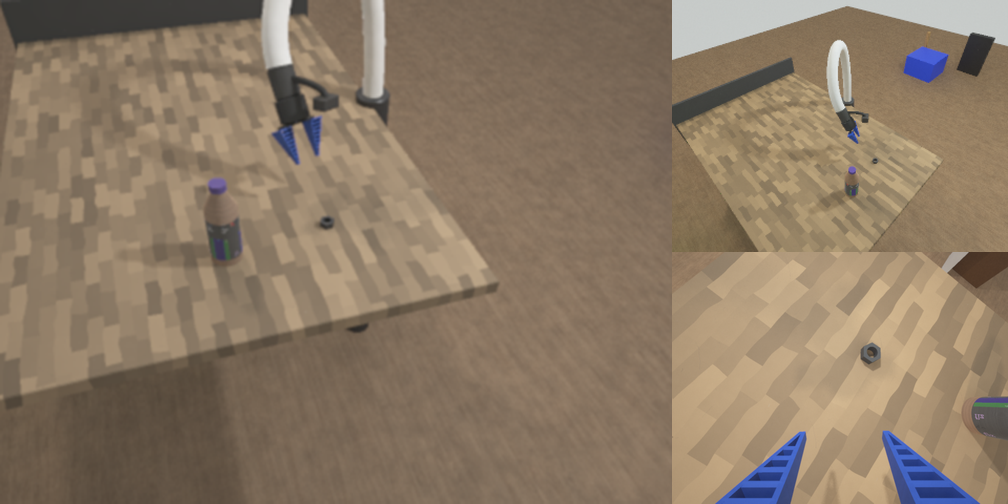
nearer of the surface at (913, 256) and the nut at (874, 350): the nut at (874, 350)
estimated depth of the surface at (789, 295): 20.6 cm
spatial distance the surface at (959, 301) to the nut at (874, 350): 21.0 cm
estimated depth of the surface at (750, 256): 20.4 cm
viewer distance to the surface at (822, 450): 18.2 cm
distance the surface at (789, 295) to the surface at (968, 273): 214.6 cm
